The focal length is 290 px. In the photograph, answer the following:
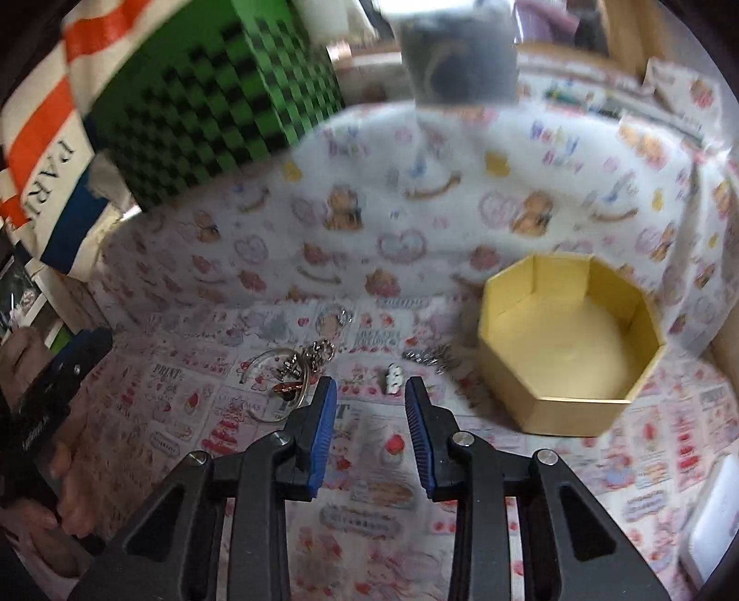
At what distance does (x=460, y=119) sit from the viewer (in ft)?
0.419

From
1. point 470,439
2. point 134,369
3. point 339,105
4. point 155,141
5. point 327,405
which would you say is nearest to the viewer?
point 470,439

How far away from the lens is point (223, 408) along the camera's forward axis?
0.196m

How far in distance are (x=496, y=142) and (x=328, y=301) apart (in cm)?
18.9

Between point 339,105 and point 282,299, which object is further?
point 282,299

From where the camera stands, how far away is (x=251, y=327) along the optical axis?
0.838ft

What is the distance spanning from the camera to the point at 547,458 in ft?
0.202

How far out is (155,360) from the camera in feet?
0.832

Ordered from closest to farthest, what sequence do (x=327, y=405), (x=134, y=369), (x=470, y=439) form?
(x=470, y=439)
(x=327, y=405)
(x=134, y=369)

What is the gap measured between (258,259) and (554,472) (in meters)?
0.258

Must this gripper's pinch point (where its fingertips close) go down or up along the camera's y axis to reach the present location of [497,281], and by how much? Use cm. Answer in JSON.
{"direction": "up", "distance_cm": 5.7}

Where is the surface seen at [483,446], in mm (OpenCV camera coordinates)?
(33, 39, 71)

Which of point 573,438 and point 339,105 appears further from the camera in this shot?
point 339,105

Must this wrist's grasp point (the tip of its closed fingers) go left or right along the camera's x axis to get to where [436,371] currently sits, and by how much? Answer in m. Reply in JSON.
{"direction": "right", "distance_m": 0.044}

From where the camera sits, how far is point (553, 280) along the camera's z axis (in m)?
0.186

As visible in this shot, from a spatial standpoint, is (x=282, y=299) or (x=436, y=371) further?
(x=282, y=299)

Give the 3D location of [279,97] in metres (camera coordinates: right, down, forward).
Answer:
(-0.052, -0.123, 0.123)

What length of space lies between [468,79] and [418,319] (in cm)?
17.7

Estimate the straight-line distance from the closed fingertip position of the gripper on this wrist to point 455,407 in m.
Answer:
0.065

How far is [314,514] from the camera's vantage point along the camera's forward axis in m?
0.130

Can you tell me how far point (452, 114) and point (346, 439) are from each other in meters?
0.204

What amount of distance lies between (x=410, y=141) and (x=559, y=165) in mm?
92

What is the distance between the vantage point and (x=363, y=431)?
164 millimetres

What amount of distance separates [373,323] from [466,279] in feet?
0.270

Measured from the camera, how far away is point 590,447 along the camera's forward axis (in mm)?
112

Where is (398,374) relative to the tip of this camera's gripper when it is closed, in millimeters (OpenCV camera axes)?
(18, 6, 57)

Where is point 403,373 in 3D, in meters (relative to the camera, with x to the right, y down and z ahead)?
(0.023, 0.042, 0.189)
